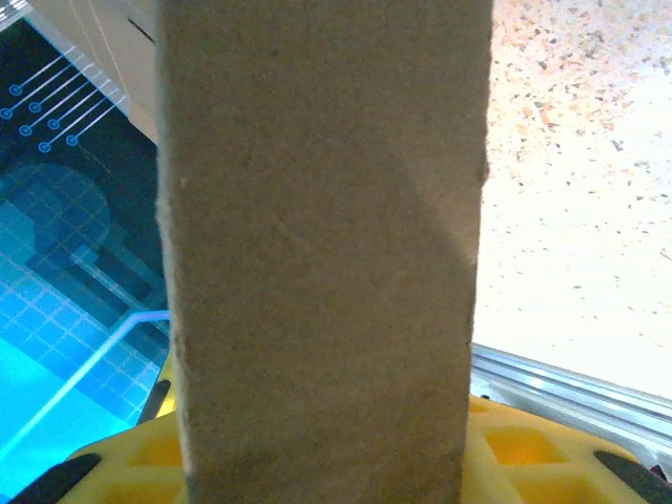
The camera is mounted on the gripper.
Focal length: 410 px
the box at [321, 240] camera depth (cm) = 5
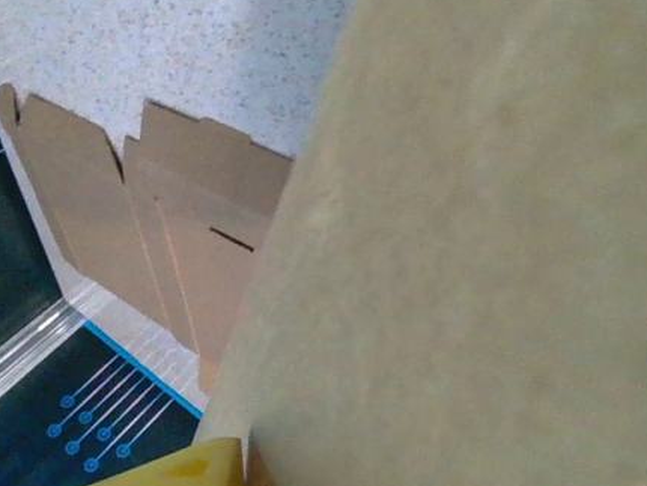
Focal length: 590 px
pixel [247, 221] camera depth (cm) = 36
